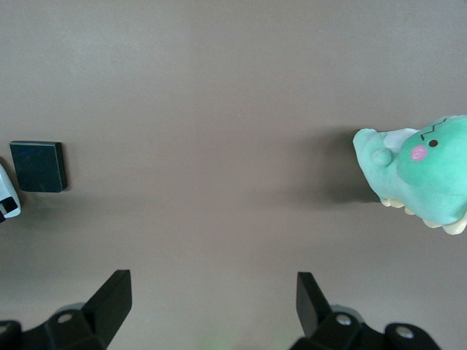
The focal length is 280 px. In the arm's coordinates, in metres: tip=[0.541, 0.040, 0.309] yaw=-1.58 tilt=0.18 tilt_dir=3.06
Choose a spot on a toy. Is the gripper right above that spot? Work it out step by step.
Toy: pixel (414, 168)
Where the gripper would land: (229, 157)
Offset right in the picture ≈ 0.213 m
Offset up in the picture ≈ 0.020 m (measured parallel to the ground, though from here the point appears below the landing spot)
Picture right, in the arm's axes = (cos(yaw), sin(yaw)) = (cos(-1.58), sin(-1.58)) = (-0.009, -1.000)
Picture up, in the arm's axes = (-sin(yaw), cos(yaw)) = (1.000, -0.009)
Move = offset right * picture right + offset up * picture up = 0.213 * (-0.009, -1.000) + 0.020 * (1.000, -0.009) = (0.018, -0.213) m
Target = tip + move = (0.541, 0.040) + (0.018, -0.213) = (0.559, -0.173) m
Length of the move = sqrt(0.018^2 + (-0.213)^2) = 0.214 m
Lined up (within 0.02 m)? 0.214 >= 0.02, so no
